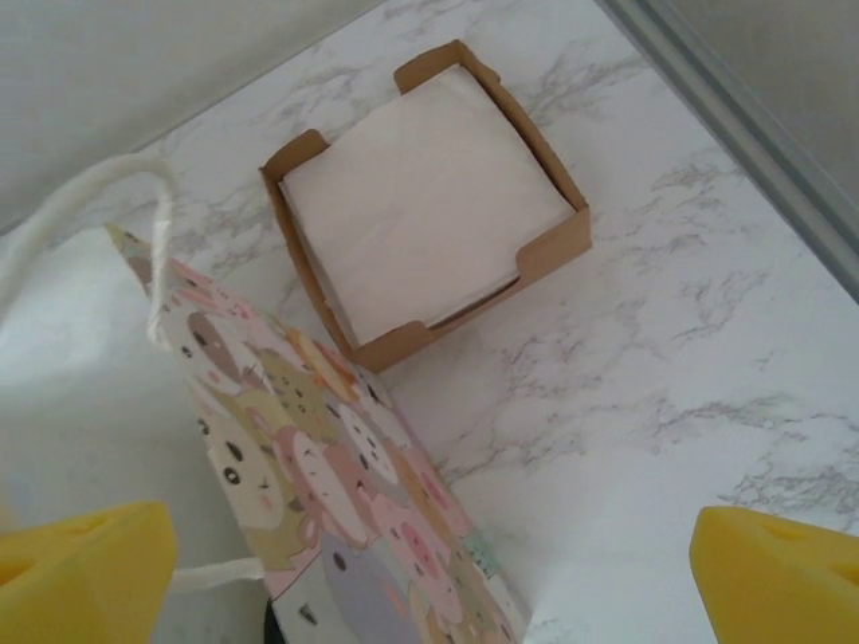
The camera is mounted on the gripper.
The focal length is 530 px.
Which way, right or left, would I slide the gripper in a photo edit to move it away from the brown cardboard carrier?
Left
Suppose the image were accidentally flipped top-to-bottom. On which side of centre would the brown cardboard carrier then be, right or left?
Right
